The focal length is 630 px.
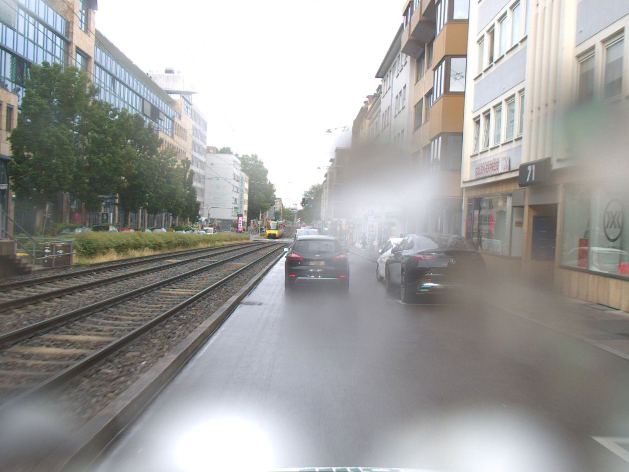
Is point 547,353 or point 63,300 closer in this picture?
point 547,353

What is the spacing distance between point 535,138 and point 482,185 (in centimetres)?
583

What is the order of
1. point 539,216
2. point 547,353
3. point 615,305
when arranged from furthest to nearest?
point 539,216, point 615,305, point 547,353

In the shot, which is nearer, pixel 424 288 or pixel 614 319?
pixel 614 319

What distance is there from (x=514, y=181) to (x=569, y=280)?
526cm

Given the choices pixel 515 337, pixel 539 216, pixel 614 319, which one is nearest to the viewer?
pixel 515 337

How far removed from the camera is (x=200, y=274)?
22803 mm

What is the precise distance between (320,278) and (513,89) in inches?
378

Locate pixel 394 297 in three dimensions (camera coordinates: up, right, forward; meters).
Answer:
(-1.48, 2.02, 16.02)

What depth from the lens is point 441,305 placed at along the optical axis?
1432 cm

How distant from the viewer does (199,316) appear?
36.0ft

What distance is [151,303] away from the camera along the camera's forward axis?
45.9 feet

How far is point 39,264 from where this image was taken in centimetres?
2213

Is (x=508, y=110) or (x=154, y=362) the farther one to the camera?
(x=508, y=110)

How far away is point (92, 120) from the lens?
153 feet

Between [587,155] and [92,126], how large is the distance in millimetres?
39679

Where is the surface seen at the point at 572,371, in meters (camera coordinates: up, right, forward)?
(-1.53, 3.06, 7.50)

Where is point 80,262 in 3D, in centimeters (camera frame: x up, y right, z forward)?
(-91, -843, 2286)

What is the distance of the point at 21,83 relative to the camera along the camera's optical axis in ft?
144

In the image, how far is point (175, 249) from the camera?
129 ft

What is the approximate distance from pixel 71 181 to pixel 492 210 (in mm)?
27410

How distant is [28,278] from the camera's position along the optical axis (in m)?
17.9

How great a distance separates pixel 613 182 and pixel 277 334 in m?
8.82
